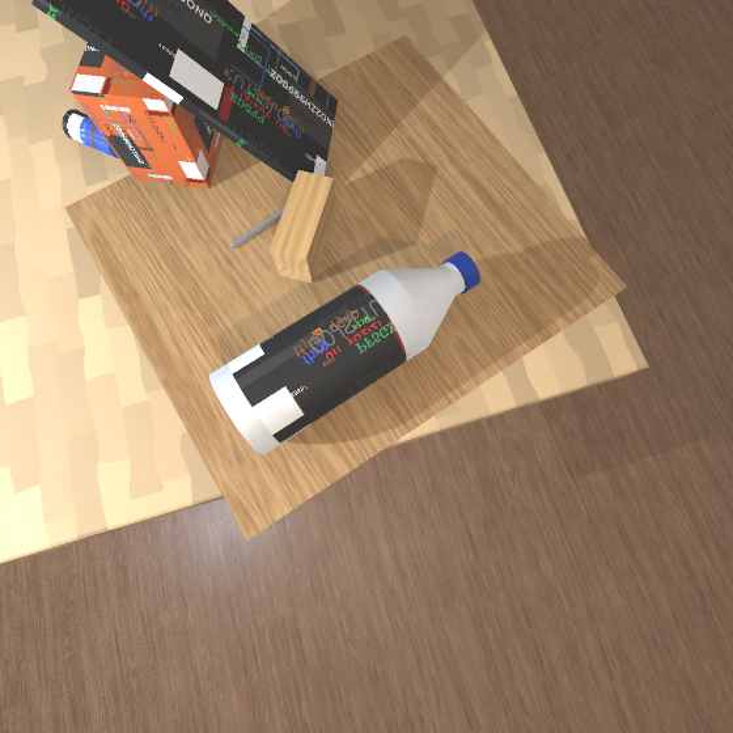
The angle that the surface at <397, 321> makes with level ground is 24 degrees.
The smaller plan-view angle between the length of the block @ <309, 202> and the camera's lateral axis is 75 degrees.
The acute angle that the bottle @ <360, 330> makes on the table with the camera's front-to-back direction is 55 degrees.
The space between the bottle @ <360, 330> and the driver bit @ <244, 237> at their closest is 10.7 cm.
